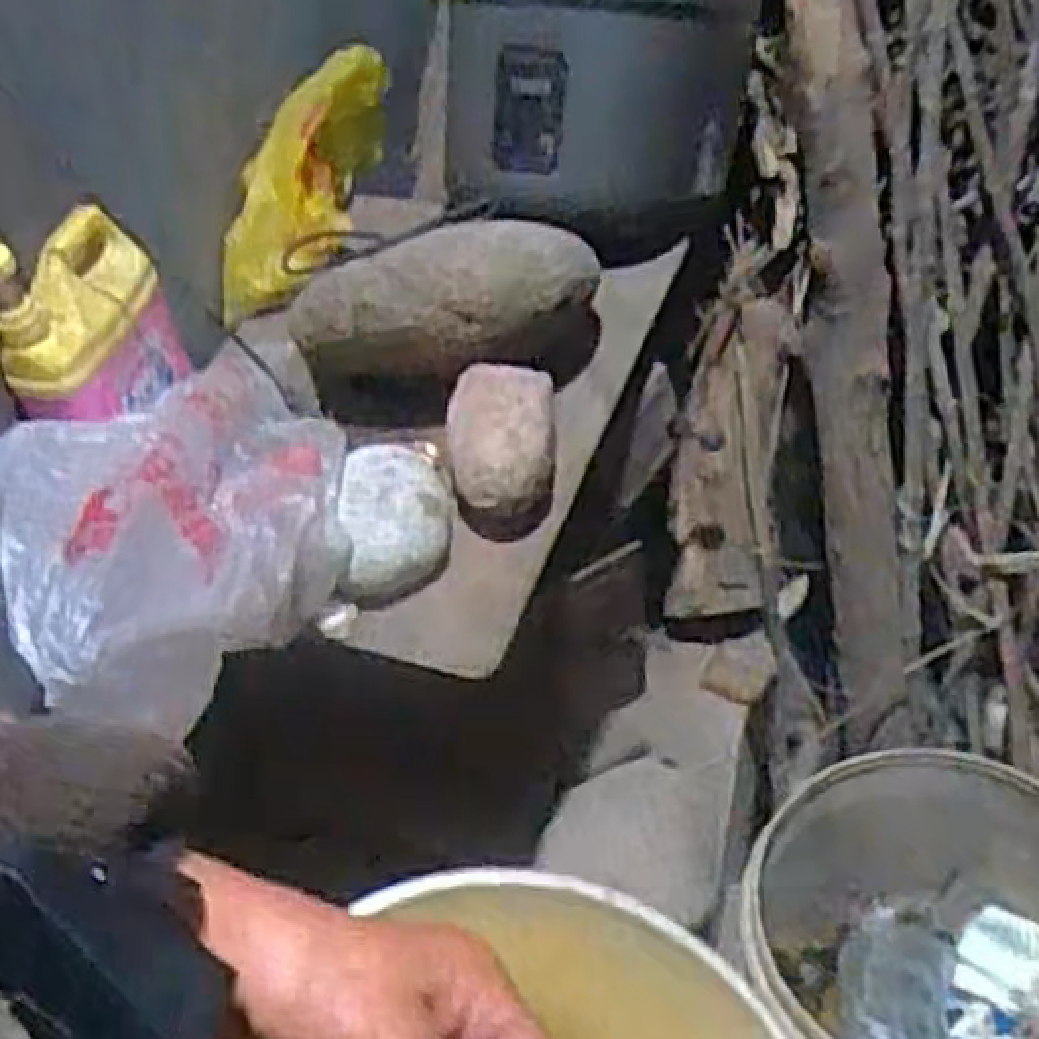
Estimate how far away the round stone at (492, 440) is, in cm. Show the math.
Opposite edges: (499, 364), (499, 515)
Physical span ≈ 11.3 cm
Span in the image = 515 - 364 = 151 px
Focal length ≈ 1270 px
Depth = focal length × physical span / span in the image = 1270 × 11.3 / 151 = 95.0 cm
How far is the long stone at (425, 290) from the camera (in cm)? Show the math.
Opposite edges: (294, 339), (601, 267)
Physical span ≈ 25.0 cm
Span in the image = √((601 - 294)² + (339 - 267)²) = 315 px
Depth = focal length × physical span / span in the image = 1270 × 25.0 / 315 = 100.8 cm
